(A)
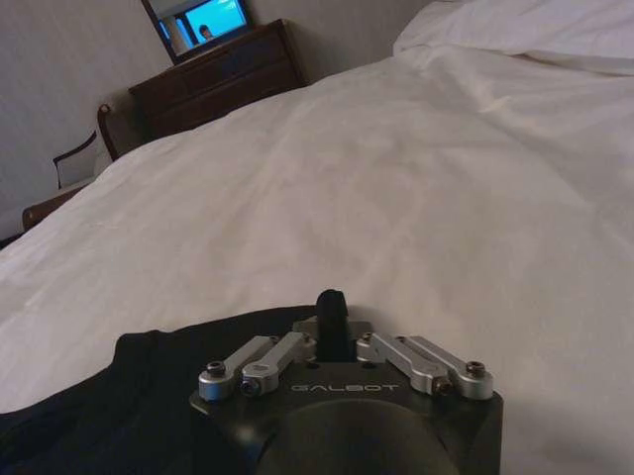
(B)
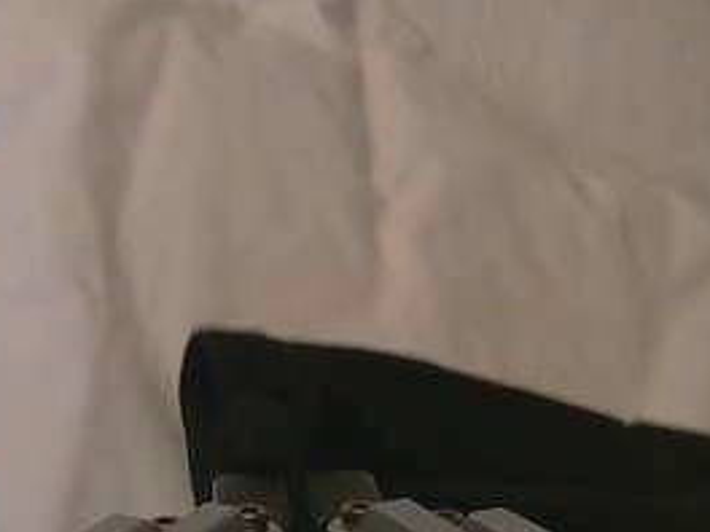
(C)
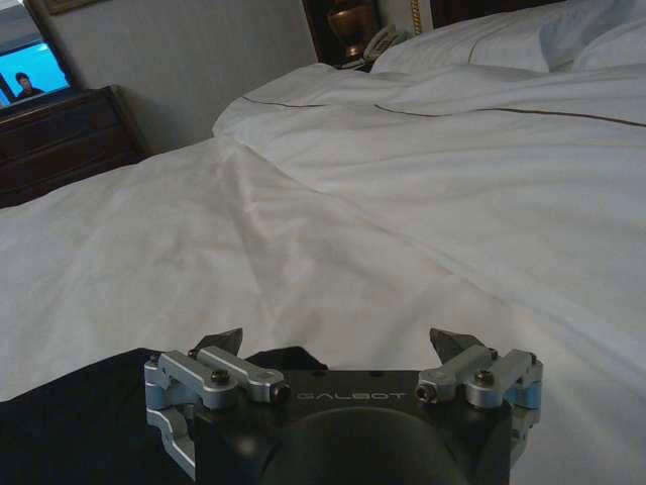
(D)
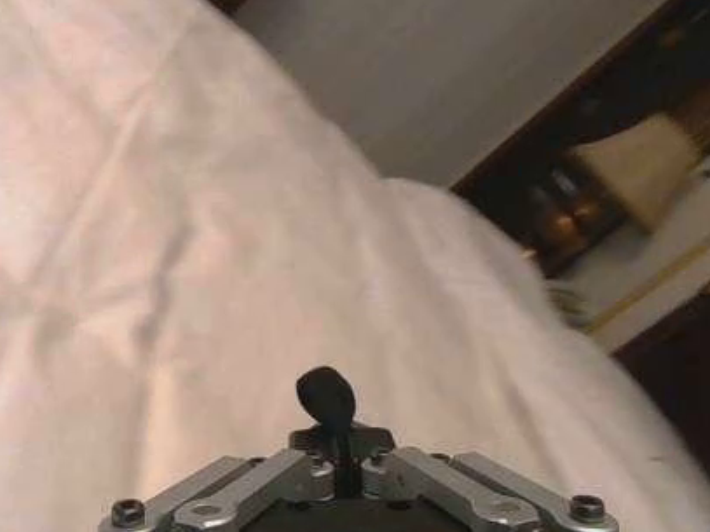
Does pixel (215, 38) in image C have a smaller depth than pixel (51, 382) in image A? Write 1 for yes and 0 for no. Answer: 0
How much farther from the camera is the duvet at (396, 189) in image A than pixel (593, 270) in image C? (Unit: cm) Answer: 9.9 cm
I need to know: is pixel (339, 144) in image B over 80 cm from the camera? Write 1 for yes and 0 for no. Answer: 0
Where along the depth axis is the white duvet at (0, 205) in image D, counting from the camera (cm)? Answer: 42.7 cm
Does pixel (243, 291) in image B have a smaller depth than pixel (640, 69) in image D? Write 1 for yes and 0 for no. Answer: 1
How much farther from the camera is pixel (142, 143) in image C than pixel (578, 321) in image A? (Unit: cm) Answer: 263.2 cm
